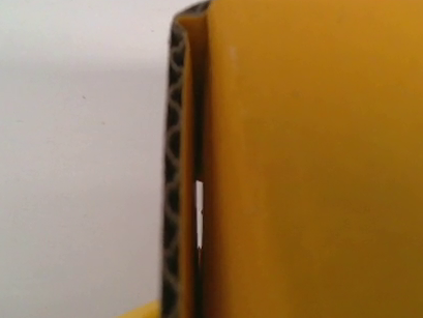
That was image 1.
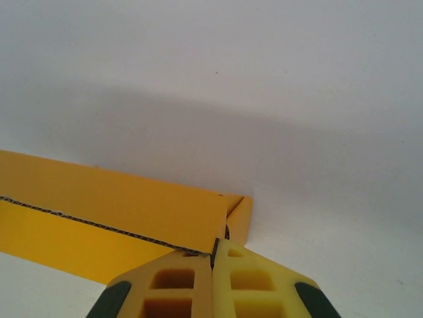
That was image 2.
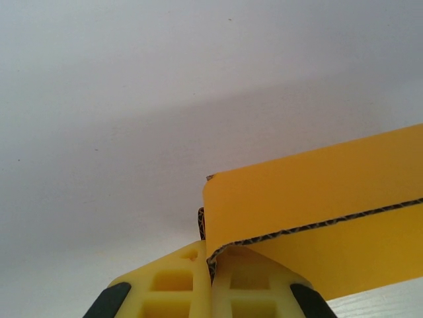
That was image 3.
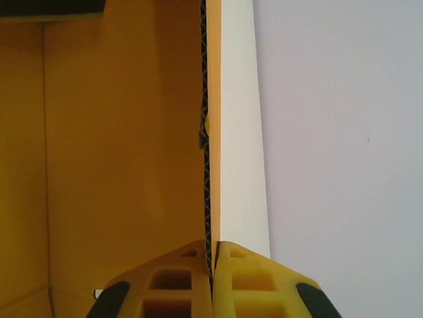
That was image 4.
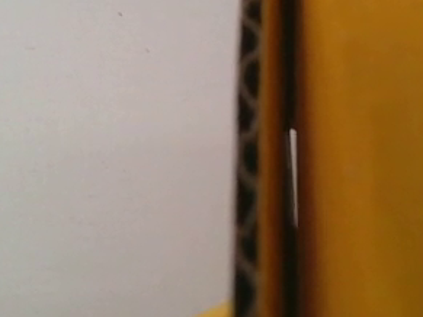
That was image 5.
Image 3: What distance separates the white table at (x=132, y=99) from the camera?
Roughly 20.9 cm

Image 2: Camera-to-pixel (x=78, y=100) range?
Roughly 28.7 cm

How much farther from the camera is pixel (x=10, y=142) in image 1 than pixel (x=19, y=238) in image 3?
4.3 cm

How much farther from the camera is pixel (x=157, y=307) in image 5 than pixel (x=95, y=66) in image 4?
9.5 cm

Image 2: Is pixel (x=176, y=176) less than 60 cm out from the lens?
Yes

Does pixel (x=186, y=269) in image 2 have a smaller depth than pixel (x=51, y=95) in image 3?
Yes

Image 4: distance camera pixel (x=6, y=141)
Roughly 11.3 cm

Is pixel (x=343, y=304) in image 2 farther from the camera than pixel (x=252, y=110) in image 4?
No

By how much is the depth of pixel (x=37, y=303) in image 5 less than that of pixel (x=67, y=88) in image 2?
8.2 cm

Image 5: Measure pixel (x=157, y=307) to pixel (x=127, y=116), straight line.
Roughly 8.0 cm

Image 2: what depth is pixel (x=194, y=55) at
Roughly 26.4 cm

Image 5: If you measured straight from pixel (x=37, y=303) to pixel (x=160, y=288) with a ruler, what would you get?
Roughly 4.2 cm

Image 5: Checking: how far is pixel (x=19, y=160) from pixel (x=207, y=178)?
Roughly 7.3 cm

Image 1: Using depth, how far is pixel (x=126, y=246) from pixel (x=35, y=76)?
Roughly 13.4 cm

